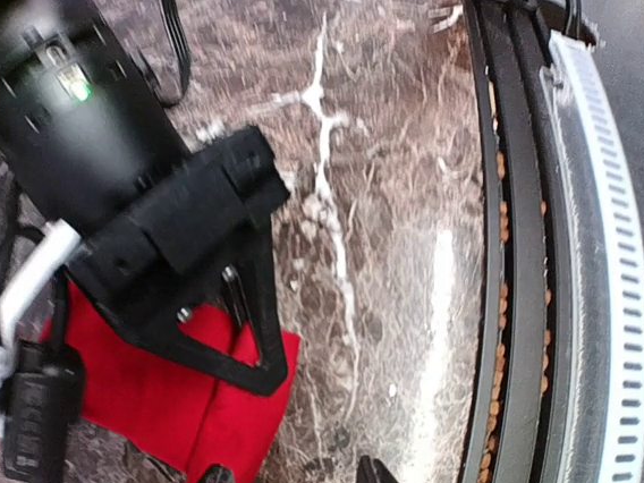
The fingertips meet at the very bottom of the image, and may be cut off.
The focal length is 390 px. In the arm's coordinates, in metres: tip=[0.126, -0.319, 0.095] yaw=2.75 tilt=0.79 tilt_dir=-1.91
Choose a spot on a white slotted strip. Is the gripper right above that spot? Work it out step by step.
White slotted strip: pixel (613, 339)
Going straight down, the gripper lands at: (302, 449)
Error right in the image ≈ 0.183 m
Error up in the image ≈ 0.039 m
Image right, in the arm's axes = (cos(yaw), sin(yaw)) = (cos(2.75), sin(2.75)) = (-0.924, 0.382)
Image up, in the arm's axes = (-sin(yaw), cos(yaw)) = (-0.382, -0.924)
Move = error right × image right + error up × image up = 0.183 × (-0.924, 0.382) + 0.039 × (-0.382, -0.924) = (-0.184, 0.034) m
New position = tip + move = (0.126, -0.319) + (-0.184, 0.034) = (-0.058, -0.285) m
Length of the move = √((-0.184)² + 0.034²) = 0.187 m
Lined up (within 0.02 m)? 0.187 ≥ 0.02, so no
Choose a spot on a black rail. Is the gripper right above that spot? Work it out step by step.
Black rail: pixel (526, 282)
Going straight down, the gripper lands at: (302, 449)
Error right in the image ≈ 0.126 m
Error up in the image ≈ 0.077 m
Image right, in the arm's axes = (cos(yaw), sin(yaw)) = (cos(2.75), sin(2.75)) = (-0.924, 0.382)
Image up, in the arm's axes = (-sin(yaw), cos(yaw)) = (-0.382, -0.924)
Move = error right × image right + error up × image up = 0.126 × (-0.924, 0.382) + 0.077 × (-0.382, -0.924) = (-0.146, -0.023) m
New position = tip + move = (0.126, -0.319) + (-0.146, -0.023) = (-0.020, -0.342) m
Length of the move = √((-0.146)² + (-0.023)²) = 0.148 m
Lined up (within 0.02 m)? 0.148 ≥ 0.02, so no
